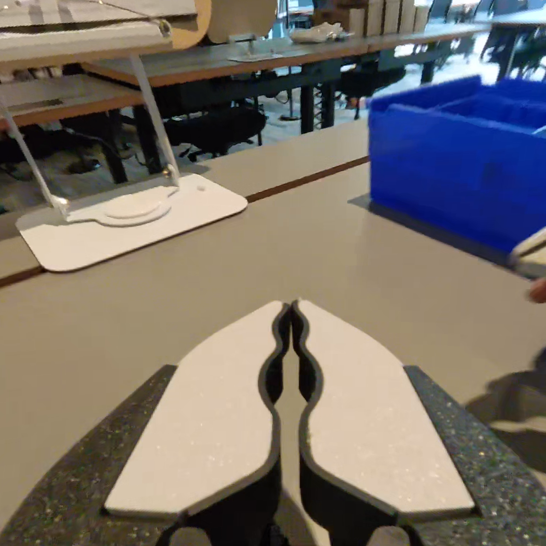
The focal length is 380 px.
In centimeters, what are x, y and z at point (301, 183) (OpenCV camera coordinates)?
(4.1, -11.4, 54.1)

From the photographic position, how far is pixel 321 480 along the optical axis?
6.4cm

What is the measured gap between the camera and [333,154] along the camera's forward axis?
0.615 metres

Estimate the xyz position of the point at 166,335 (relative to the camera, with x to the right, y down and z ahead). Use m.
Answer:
(-0.078, 0.049, 0.285)

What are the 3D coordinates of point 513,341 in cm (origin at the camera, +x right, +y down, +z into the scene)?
(17.0, 4.9, 25.4)

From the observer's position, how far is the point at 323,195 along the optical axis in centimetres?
48.8

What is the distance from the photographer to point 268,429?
0.075 m

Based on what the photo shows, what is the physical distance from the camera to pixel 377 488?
0.061 metres

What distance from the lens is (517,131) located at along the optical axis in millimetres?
304

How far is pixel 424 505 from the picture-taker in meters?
0.058

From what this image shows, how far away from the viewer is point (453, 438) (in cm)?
7.1

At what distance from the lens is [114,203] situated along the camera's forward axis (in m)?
0.470
